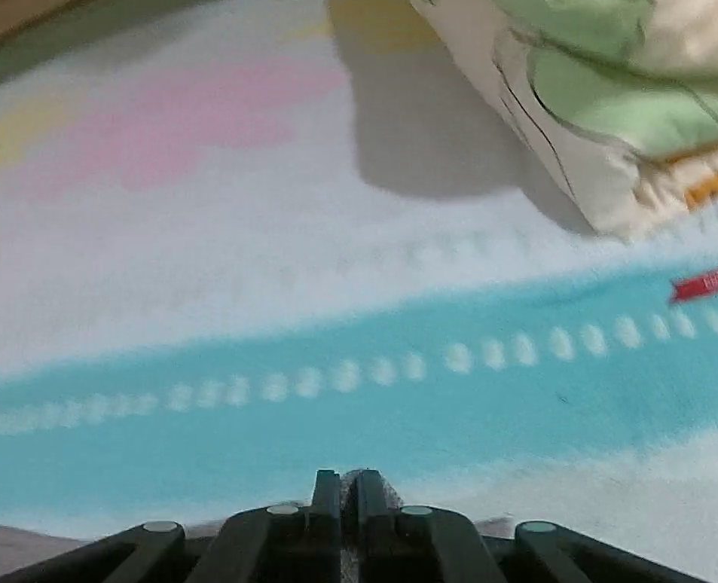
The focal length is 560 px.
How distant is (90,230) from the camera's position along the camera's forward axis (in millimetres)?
387

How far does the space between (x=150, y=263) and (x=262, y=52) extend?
12.19 inches

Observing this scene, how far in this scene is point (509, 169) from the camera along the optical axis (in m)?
0.325

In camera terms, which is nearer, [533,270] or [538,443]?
[538,443]

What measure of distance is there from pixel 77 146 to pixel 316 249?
346 millimetres

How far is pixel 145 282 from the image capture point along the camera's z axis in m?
0.328

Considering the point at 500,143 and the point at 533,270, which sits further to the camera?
the point at 500,143

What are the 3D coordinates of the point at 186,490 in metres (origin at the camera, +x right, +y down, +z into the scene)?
(-0.076, 0.086, 0.226)

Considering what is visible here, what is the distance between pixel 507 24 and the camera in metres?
0.285

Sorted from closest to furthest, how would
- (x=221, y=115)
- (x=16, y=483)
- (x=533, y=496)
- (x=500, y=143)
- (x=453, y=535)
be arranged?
(x=453, y=535)
(x=533, y=496)
(x=16, y=483)
(x=500, y=143)
(x=221, y=115)

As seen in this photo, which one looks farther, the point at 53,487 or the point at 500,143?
the point at 500,143

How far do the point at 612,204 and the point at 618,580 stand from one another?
0.217 meters

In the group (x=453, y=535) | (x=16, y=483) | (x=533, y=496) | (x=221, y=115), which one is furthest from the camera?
(x=221, y=115)

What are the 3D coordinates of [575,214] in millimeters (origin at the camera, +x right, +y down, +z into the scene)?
(118, -45, 289)

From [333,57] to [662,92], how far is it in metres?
0.337

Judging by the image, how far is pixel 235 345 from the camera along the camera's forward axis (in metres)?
0.277

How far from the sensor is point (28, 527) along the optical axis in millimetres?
226

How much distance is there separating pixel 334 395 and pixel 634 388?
0.132 m

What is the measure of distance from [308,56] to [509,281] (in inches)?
13.66

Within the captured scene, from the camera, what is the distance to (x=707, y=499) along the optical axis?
174 mm

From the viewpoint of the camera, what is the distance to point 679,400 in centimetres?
20.5

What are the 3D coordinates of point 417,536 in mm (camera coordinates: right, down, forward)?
(11, 45, 96)

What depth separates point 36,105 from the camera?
0.652 metres
